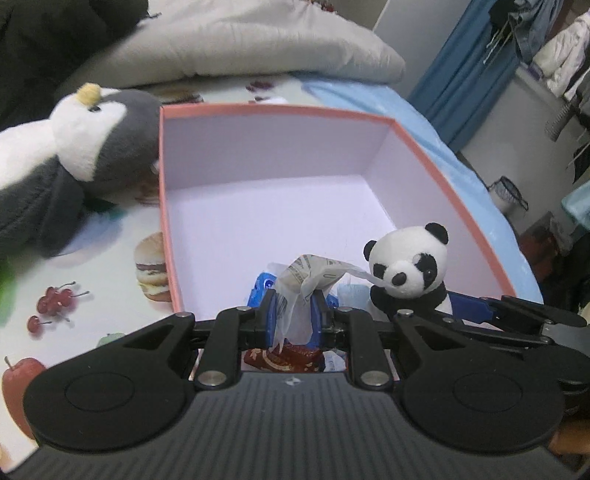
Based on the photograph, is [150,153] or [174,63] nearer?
[150,153]

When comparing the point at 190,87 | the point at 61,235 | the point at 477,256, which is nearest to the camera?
the point at 61,235

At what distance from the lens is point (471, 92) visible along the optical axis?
1.539 m

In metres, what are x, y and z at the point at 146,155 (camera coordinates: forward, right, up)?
(0.260, -0.160, 0.083)

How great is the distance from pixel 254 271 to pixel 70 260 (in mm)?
212

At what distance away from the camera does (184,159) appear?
28.3 centimetres

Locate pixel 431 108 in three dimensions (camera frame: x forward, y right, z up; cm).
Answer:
(188.2, 110.6, 100.2)

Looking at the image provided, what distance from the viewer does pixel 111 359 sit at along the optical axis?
0.057 m

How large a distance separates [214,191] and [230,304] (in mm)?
146

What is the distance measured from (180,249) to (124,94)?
19.3 cm

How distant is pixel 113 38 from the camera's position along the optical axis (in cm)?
26.6

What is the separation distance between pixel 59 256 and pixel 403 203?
441 mm

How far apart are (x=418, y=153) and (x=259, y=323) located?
31.5 cm

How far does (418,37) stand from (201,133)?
1983mm

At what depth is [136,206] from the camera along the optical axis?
0.290m

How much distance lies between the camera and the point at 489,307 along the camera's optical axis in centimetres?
16.4

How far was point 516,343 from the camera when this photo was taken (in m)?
0.100

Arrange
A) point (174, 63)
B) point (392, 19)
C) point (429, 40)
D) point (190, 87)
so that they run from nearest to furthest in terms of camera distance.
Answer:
point (174, 63)
point (190, 87)
point (392, 19)
point (429, 40)

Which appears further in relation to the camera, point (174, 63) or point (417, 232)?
point (174, 63)

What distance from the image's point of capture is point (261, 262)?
0.988ft

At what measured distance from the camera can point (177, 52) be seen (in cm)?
35.1

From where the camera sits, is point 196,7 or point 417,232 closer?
point 417,232

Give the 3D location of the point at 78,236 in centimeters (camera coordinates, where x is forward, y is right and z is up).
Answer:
(24.1, -24.4, -0.5)
